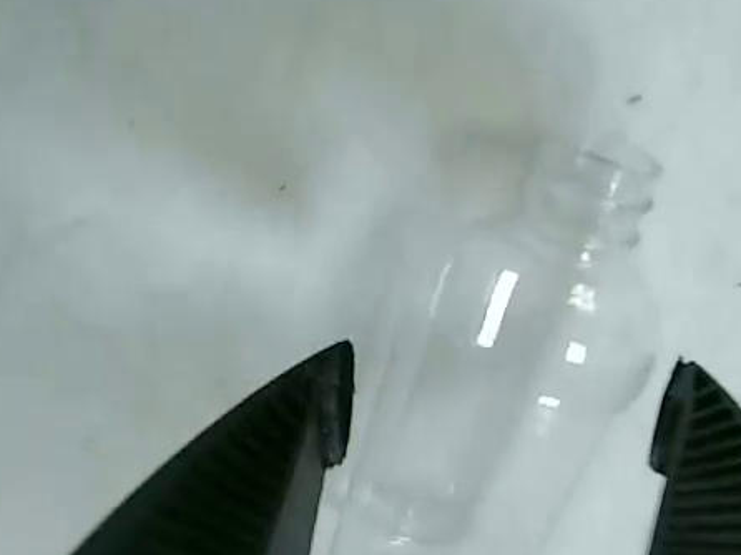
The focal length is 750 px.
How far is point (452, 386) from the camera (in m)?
0.159
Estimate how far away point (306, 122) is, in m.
0.138
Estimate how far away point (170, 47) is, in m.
0.133
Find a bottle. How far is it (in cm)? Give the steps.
Pixel: (527, 336)
Endpoints: (383, 388), (596, 440)
Size in the image = sqrt((596 - 383)^2 + (440 - 388)^2) = 219 px
True size: about 4.8 cm
Depth = focal length * true size / size in the image = 750 * 4.8 / 219 = 16.4 cm
